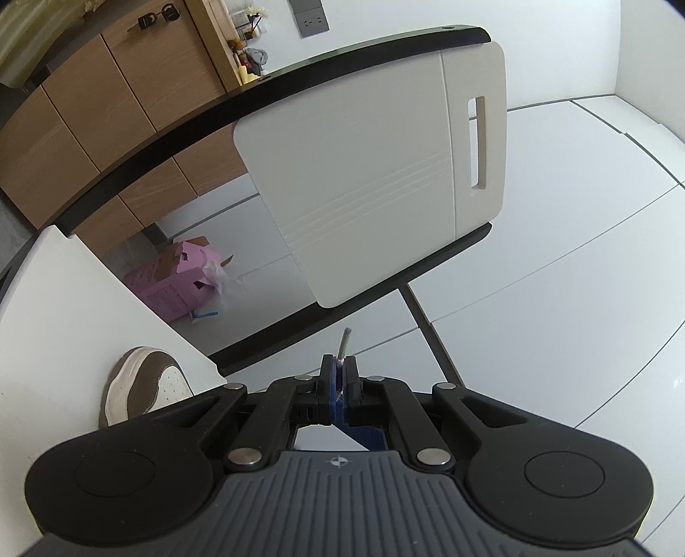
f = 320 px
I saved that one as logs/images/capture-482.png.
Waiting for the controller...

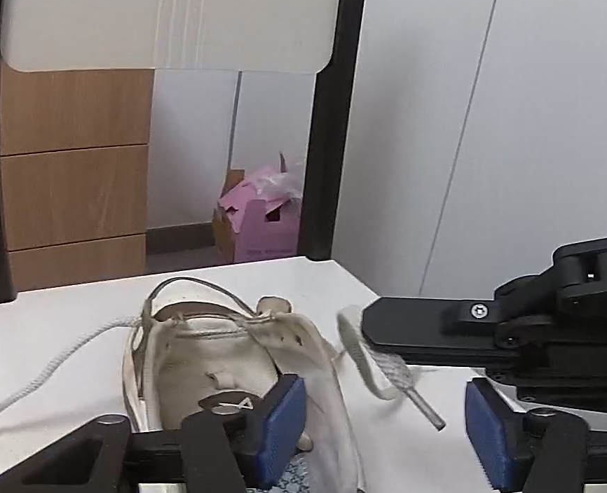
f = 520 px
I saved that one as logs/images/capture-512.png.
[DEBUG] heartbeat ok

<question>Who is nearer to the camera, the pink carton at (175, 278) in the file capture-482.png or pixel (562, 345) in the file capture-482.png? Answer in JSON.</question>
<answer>{"result": "pixel (562, 345) in the file capture-482.png"}</answer>
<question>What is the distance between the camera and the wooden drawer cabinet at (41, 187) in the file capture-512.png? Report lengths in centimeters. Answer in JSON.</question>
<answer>{"result_cm": 68.8}</answer>
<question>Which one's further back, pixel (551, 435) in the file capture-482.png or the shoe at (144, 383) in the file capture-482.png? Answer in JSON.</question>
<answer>{"result": "shoe at (144, 383) in the file capture-482.png"}</answer>
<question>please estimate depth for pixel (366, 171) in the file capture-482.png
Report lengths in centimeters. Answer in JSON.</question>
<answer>{"result_cm": 33.8}</answer>
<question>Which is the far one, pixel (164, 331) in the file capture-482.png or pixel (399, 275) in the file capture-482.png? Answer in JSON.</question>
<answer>{"result": "pixel (399, 275) in the file capture-482.png"}</answer>
